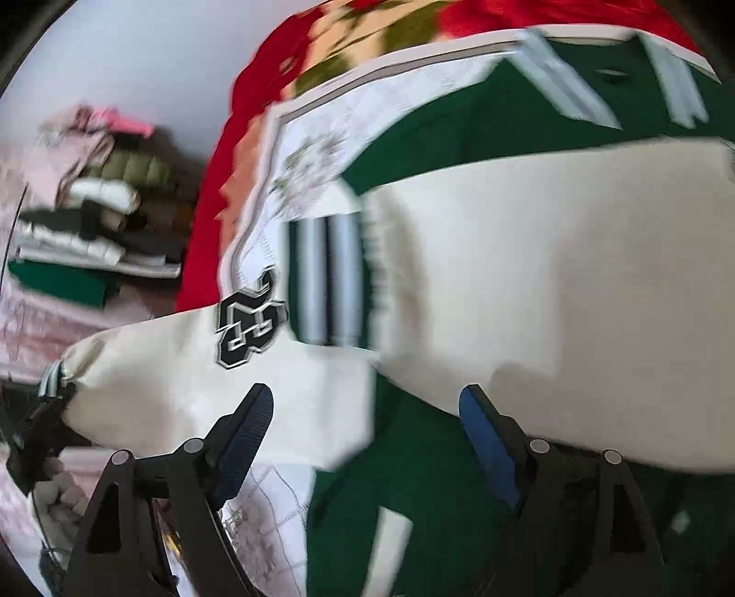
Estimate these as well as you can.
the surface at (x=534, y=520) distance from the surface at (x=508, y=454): 0.025 meters
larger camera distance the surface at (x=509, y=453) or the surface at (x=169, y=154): the surface at (x=169, y=154)
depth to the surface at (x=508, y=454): 0.068 meters
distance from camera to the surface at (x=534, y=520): 0.044 meters
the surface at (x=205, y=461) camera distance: 0.065 meters
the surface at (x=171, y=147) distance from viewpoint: 0.924 meters
